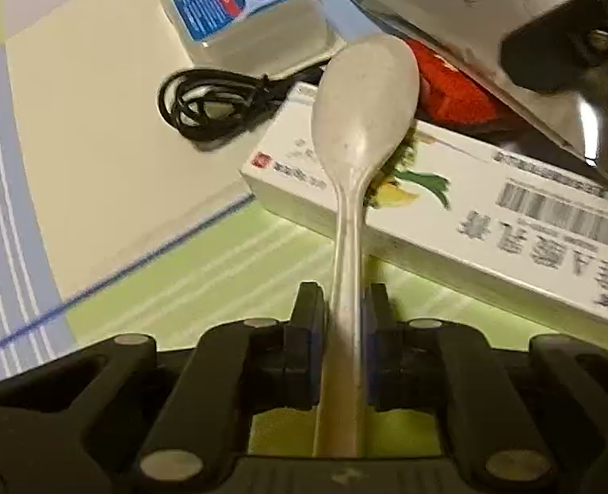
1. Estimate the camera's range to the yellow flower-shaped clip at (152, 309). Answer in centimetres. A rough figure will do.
I can't tell, because I don't see any yellow flower-shaped clip.
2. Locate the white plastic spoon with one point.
(363, 108)
